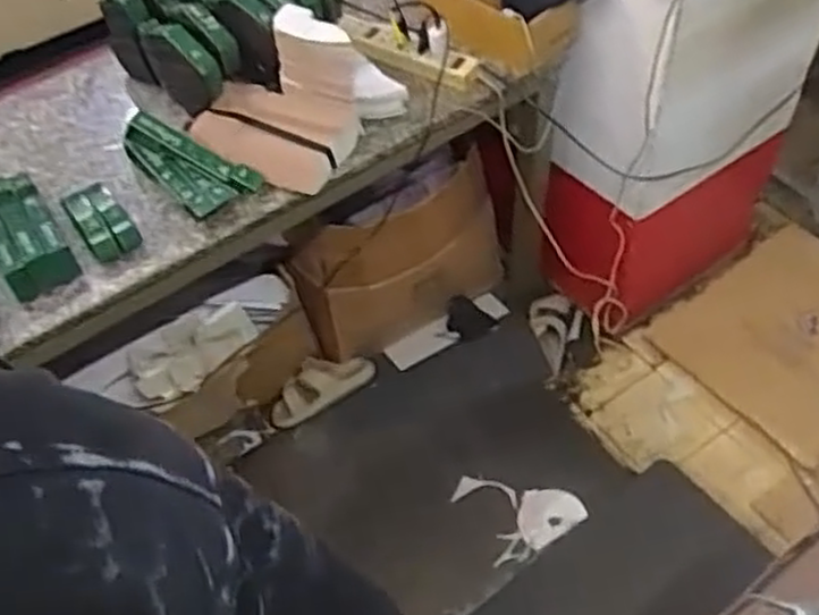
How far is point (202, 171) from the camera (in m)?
1.426
